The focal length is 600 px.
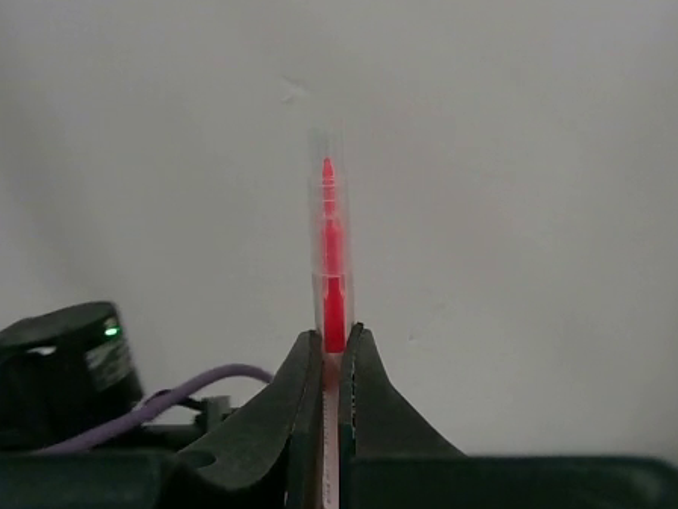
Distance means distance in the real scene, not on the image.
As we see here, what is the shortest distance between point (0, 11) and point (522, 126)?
1.640 ft

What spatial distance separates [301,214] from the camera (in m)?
0.618

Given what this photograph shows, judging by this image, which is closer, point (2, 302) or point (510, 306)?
point (2, 302)

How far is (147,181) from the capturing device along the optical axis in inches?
23.24

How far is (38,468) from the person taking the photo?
3.4 centimetres

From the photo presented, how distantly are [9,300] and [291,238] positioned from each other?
28.9 centimetres

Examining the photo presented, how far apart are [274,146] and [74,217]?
207 millimetres

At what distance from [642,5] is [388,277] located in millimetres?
380

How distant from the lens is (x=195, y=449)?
0.078 metres

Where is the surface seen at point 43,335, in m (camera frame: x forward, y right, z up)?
(0.277, -0.136, -0.037)

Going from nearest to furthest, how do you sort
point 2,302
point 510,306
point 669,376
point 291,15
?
point 291,15 < point 2,302 < point 510,306 < point 669,376

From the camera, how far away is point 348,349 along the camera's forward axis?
12.7cm

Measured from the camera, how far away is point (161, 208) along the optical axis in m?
0.599

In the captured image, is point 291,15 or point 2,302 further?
point 2,302

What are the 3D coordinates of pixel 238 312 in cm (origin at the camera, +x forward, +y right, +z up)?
(64.0, -10.6, -6.2)

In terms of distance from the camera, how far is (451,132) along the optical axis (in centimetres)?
60.9

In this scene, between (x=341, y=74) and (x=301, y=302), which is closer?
(x=341, y=74)

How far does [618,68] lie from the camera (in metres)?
0.608

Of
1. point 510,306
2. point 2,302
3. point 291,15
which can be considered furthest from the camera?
point 510,306

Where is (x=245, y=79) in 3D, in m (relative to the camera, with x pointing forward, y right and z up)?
(0.574, -0.088, 0.166)

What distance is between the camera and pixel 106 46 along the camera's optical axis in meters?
0.550

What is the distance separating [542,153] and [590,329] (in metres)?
0.219

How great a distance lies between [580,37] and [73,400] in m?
0.563
